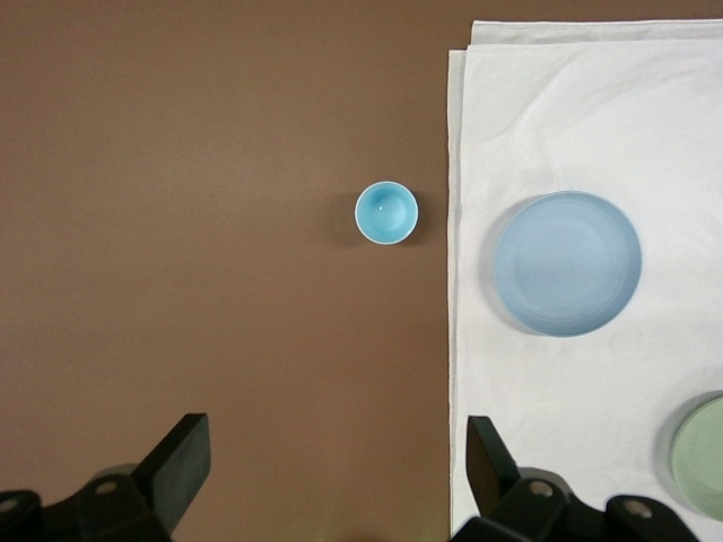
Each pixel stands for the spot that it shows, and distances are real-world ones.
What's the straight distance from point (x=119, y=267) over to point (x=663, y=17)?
Approx. 82.1 cm
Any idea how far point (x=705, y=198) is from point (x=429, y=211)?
Approx. 37.0 cm
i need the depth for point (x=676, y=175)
Approx. 58.3 cm
